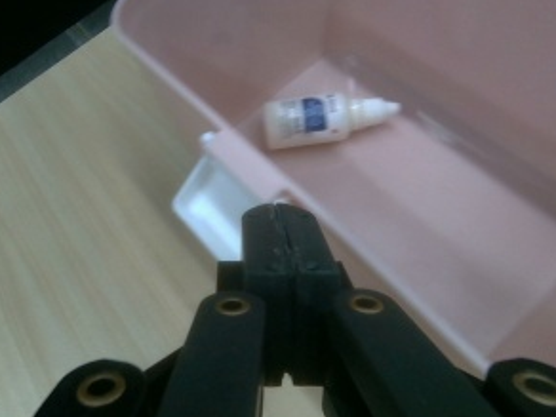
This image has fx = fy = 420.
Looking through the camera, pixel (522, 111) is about 23.9 cm away.
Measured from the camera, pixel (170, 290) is 25.0 cm away.
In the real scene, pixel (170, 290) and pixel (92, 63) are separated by 21.7 cm, point to point.
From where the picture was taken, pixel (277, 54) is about 27.7 cm away.
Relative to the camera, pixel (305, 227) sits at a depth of 9.2 cm.
